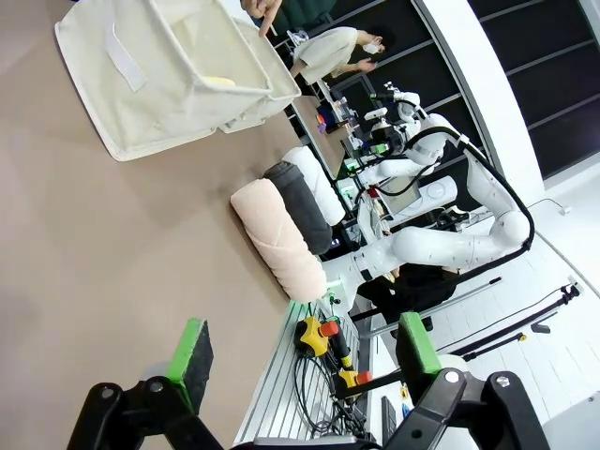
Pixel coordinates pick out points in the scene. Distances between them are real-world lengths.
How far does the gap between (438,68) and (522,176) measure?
184.4 cm

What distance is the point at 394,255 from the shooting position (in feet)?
3.306

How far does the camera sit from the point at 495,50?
343.6cm

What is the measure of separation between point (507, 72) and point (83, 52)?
4.704 m

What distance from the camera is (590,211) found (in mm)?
2926

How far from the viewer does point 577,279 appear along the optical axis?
2.418 metres

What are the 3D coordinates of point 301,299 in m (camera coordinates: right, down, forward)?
(0.003, 0.115, 0.557)

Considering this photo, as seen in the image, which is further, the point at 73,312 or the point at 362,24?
the point at 362,24

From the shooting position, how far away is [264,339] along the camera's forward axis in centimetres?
45.5

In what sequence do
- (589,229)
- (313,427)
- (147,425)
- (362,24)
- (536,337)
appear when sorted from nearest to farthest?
1. (147,425)
2. (313,427)
3. (536,337)
4. (589,229)
5. (362,24)

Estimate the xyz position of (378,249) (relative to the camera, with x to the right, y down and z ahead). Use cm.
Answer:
(24.3, 6.0, 103.0)

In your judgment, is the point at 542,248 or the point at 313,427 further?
the point at 542,248

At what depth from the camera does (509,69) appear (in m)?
3.462

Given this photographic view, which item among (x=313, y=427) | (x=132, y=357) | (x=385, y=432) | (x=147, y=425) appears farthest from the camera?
(x=385, y=432)

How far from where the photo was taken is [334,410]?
82.6 cm

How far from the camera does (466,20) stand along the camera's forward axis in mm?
3427

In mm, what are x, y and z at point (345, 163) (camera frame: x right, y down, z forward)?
(350, -506, 2536)

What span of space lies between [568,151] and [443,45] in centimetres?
225.1

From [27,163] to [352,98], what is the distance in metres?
4.671

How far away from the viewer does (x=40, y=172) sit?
236mm

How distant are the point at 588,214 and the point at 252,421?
4194 mm

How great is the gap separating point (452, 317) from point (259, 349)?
3235 mm

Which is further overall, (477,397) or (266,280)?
(266,280)
